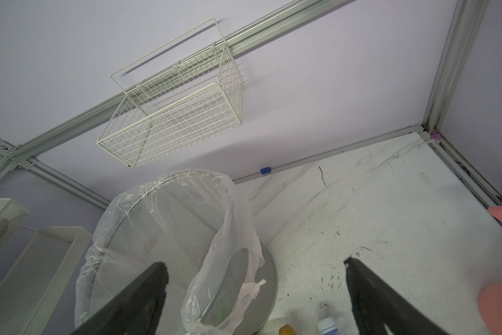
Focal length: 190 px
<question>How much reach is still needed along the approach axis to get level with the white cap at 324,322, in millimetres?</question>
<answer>121</answer>
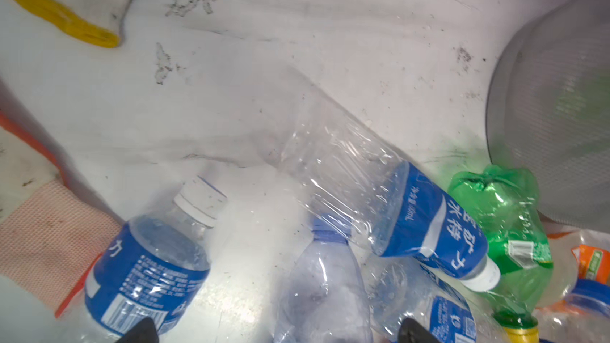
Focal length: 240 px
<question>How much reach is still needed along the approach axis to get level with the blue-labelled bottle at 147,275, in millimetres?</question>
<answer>45</answer>
